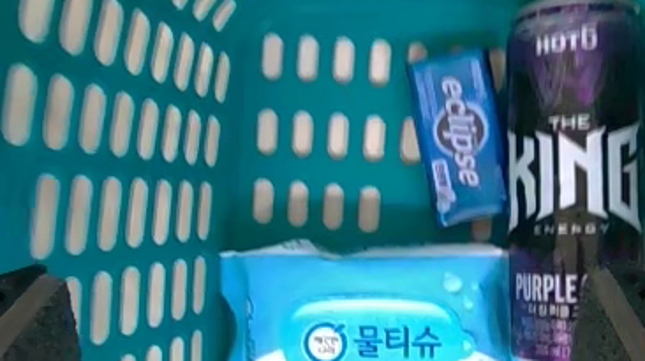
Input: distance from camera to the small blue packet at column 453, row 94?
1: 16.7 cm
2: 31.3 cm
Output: 2: 31.3 cm
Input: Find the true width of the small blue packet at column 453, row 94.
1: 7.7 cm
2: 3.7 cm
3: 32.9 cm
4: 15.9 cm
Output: 2: 3.7 cm
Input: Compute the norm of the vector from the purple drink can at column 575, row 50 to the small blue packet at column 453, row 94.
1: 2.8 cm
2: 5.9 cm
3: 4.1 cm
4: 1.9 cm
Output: 2: 5.9 cm
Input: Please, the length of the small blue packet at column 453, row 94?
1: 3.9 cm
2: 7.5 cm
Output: 2: 7.5 cm
